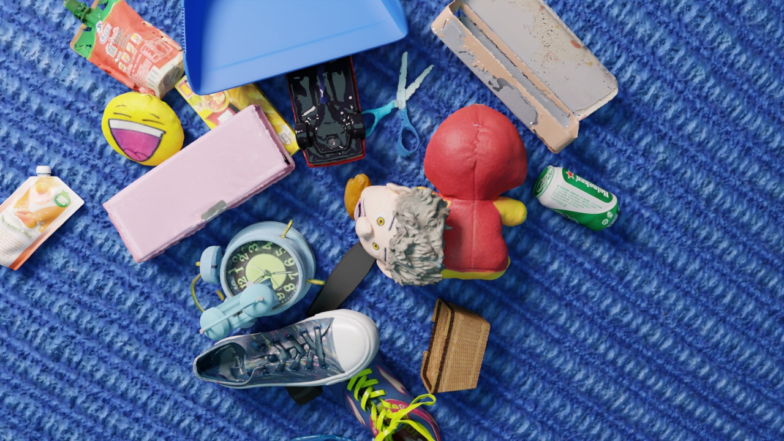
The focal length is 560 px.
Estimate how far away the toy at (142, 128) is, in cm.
67.1
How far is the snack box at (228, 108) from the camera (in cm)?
68.6
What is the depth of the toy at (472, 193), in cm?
68.1
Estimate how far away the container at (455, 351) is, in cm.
72.7
